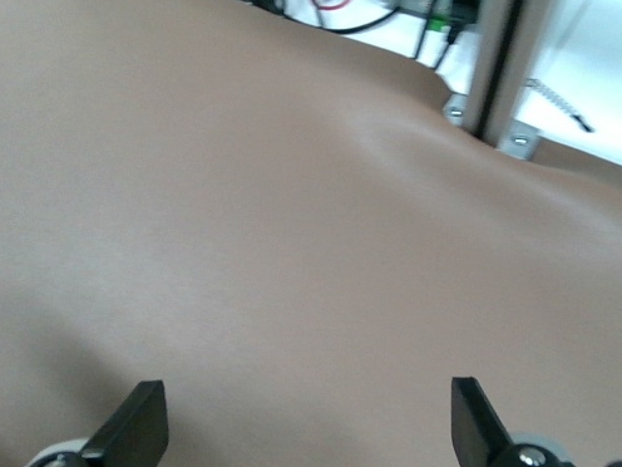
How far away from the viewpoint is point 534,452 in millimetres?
104

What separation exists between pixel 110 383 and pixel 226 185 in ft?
0.541

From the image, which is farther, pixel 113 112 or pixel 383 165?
pixel 113 112

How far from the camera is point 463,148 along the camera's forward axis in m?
0.386

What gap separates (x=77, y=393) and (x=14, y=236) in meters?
0.144

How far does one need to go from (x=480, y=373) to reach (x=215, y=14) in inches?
16.55

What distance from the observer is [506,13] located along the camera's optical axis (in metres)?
0.292

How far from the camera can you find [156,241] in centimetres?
37.8

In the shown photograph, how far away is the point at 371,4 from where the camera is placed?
0.605 metres

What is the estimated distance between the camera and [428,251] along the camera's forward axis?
0.351m

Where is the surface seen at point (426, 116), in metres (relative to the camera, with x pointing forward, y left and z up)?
(0.406, -0.100, 0.101)

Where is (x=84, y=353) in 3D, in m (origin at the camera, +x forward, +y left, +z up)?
(0.343, 0.153, -0.081)

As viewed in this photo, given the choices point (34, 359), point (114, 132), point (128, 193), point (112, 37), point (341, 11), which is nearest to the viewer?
point (34, 359)

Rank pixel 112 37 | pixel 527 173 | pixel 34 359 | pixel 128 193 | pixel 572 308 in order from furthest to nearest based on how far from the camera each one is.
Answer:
1. pixel 112 37
2. pixel 128 193
3. pixel 527 173
4. pixel 34 359
5. pixel 572 308

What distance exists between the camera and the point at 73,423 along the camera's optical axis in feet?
1.057

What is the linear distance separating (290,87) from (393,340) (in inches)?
9.64

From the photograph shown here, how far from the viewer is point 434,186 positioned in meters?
0.375

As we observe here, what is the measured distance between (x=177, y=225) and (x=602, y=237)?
31.9 centimetres

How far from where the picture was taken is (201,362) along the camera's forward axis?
0.332 m

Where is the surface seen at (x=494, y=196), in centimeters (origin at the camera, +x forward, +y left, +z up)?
(36.5, -14.2, 2.9)

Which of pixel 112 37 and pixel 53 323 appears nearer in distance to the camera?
pixel 53 323

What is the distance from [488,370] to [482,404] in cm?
19.7

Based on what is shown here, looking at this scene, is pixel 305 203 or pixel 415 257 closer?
pixel 415 257
